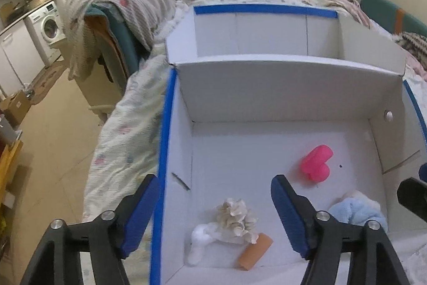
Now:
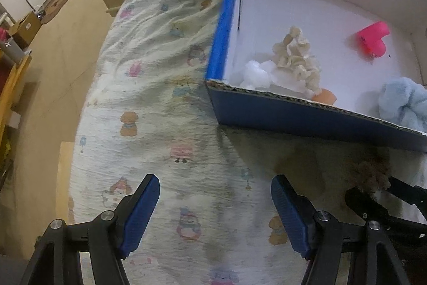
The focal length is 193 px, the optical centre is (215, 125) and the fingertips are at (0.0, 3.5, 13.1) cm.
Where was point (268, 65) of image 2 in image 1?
[212, 225]
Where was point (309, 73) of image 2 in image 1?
[244, 233]
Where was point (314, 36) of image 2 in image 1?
[256, 182]
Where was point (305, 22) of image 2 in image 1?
[248, 166]
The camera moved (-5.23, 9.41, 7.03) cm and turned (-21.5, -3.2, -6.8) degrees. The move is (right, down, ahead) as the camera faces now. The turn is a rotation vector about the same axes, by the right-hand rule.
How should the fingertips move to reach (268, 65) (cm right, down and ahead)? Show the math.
Match in image 1: (212, 225)
Lens distortion: too large to triangulate
Depth: about 17.0 cm
Right of the camera: about 4.9 cm
Down from the camera: about -5.6 cm
From the fingertips = (right, down, depth) - fingertips = (4.9, -5.6, 17.0) - (0.0, 3.5, 13.1) = (4.9, -9.1, 3.9) cm
Between the fingers? no
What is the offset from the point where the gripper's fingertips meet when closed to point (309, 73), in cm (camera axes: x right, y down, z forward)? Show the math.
Match in image 1: (244, 233)
Lens distortion: too large to triangulate
Depth: about 16.3 cm
Right of the camera: about 8.9 cm
Down from the camera: about -4.9 cm
From the fingertips = (right, down, depth) - fingertips = (8.9, -4.9, 16.3) - (0.0, 3.5, 13.1) = (8.9, -8.4, 3.2) cm
Between the fingers? no
